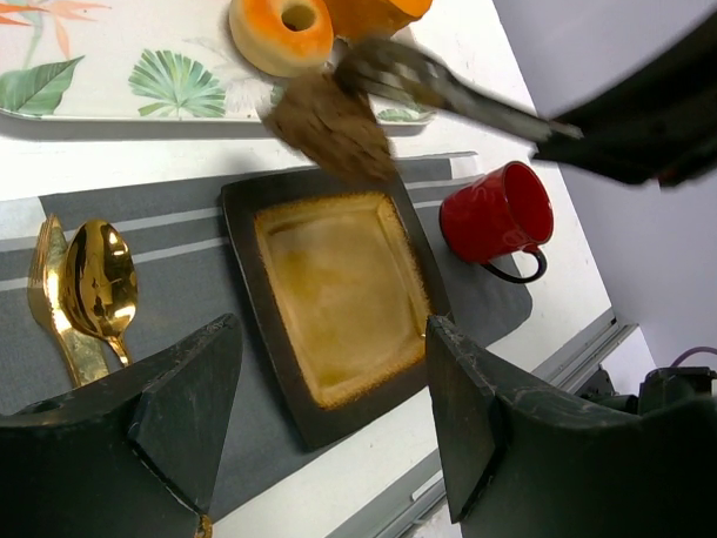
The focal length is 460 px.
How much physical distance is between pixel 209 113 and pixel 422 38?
13.96 inches

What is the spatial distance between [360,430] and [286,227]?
0.172 metres

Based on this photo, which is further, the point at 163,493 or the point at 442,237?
the point at 442,237

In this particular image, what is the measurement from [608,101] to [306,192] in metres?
0.215

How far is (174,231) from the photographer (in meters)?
0.305

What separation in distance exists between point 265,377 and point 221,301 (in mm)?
60

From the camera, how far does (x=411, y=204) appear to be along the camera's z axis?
443 millimetres

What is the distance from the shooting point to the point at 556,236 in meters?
0.688

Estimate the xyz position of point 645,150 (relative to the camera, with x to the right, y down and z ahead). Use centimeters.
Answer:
(17.7, -7.3, 28.6)

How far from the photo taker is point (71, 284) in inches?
9.76

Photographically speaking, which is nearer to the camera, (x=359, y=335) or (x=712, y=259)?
(x=359, y=335)

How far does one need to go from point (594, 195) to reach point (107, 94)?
2.408 feet

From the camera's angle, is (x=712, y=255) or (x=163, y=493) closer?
(x=163, y=493)

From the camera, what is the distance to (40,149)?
0.270m

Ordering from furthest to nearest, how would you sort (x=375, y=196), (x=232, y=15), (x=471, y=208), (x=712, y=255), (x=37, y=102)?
(x=712, y=255), (x=471, y=208), (x=375, y=196), (x=232, y=15), (x=37, y=102)

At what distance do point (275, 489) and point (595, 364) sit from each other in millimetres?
509

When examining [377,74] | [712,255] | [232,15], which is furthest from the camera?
[712,255]

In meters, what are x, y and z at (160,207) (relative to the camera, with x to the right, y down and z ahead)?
(-0.131, -0.041, 0.303)

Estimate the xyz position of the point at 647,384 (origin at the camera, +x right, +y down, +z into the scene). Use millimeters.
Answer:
(321, 129, 513)

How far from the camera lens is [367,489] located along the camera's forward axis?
35.7 centimetres

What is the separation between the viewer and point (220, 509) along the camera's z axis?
0.281 m

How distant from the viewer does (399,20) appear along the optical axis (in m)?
0.425

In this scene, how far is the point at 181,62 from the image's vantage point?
34.3 centimetres
